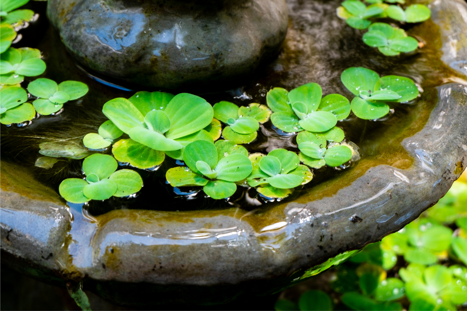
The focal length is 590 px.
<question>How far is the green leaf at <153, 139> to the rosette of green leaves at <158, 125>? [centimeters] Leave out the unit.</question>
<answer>2</answer>
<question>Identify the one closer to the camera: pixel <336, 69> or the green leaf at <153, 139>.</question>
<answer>green leaf at <153, 139></answer>
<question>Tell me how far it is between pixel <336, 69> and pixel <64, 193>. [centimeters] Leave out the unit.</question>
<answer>28</answer>
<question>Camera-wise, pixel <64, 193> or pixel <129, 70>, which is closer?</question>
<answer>pixel <64, 193></answer>
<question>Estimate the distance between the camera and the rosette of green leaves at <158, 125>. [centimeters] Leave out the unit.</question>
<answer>48</answer>
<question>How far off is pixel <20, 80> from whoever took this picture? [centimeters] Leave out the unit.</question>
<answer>54</answer>
